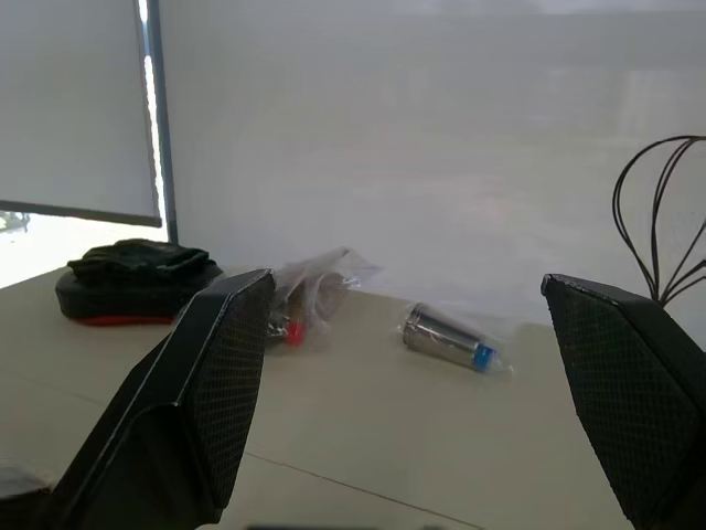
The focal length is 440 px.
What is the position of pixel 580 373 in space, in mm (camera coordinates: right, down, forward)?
(46, 21, 86)

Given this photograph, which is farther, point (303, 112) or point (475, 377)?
point (303, 112)

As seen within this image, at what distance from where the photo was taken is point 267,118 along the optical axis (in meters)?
0.818

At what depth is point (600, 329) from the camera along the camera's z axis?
0.079 m

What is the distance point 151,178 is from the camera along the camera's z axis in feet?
2.982

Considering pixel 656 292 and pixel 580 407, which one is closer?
pixel 580 407

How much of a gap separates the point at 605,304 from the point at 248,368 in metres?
0.067

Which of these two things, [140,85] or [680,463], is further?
[140,85]

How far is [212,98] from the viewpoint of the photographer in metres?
0.847

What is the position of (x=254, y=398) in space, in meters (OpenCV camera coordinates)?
(-0.019, 0.026, 0.087)

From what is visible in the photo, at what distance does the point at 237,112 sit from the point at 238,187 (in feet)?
0.485

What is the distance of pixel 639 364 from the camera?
0.224ft

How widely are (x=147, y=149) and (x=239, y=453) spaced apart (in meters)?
0.945

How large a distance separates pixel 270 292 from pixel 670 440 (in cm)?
7.6

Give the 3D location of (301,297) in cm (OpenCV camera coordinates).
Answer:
(-6.3, 4.3, 60.3)

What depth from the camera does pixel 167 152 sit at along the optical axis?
0.920m

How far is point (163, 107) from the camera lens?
0.884 meters

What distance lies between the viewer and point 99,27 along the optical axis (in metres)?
0.828

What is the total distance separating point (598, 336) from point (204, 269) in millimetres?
628

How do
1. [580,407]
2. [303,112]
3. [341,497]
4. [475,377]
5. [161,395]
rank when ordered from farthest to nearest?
[303,112]
[475,377]
[341,497]
[580,407]
[161,395]

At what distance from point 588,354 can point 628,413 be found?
0.014 metres

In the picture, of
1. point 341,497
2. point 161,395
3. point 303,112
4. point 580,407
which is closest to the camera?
point 161,395

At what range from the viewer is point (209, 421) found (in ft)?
0.216
